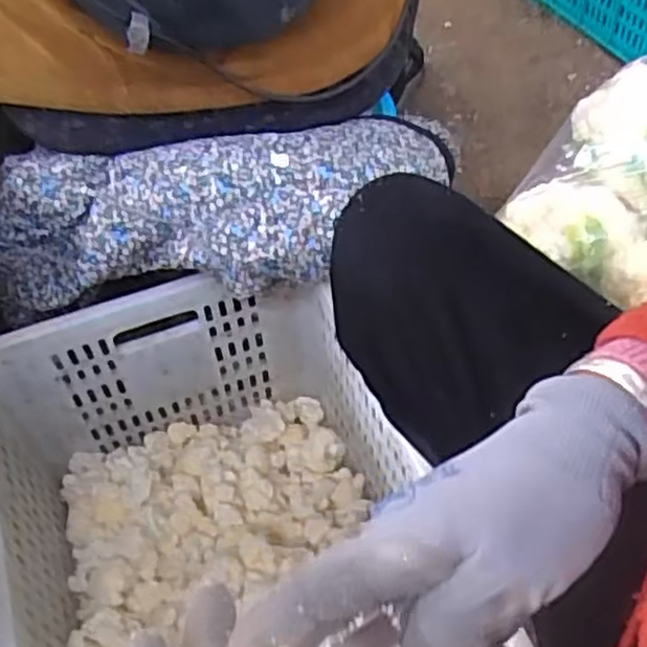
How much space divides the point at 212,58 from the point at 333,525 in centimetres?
46.2

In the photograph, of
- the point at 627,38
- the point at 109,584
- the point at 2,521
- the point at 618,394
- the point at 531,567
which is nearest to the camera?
the point at 531,567

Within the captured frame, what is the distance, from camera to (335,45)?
0.687 metres

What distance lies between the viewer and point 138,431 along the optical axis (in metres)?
0.895

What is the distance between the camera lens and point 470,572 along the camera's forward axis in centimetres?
26.0

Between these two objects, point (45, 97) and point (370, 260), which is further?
point (45, 97)

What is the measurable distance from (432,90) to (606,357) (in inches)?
44.65

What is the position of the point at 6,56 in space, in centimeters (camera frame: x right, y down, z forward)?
(-26.9, -22.7, 66.1)

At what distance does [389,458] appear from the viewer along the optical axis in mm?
708

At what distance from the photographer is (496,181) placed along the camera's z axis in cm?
120.5

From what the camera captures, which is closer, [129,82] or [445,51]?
[129,82]

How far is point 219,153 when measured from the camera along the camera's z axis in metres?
0.688

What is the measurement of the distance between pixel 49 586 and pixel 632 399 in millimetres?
588

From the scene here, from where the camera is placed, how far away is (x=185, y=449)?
2.879 ft

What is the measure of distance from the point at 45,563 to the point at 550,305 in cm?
51.8

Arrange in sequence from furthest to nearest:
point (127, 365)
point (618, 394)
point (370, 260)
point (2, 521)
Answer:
point (127, 365), point (2, 521), point (370, 260), point (618, 394)

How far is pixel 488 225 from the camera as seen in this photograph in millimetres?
523

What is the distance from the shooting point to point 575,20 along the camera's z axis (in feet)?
4.855

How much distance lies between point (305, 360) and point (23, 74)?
41.1 cm

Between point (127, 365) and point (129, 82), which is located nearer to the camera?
point (129, 82)

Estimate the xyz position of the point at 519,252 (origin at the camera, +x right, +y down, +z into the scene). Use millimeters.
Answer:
(126, -45, 503)

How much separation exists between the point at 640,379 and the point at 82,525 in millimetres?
667

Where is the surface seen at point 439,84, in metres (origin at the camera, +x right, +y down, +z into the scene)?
(0.201, -0.417, 1.364)
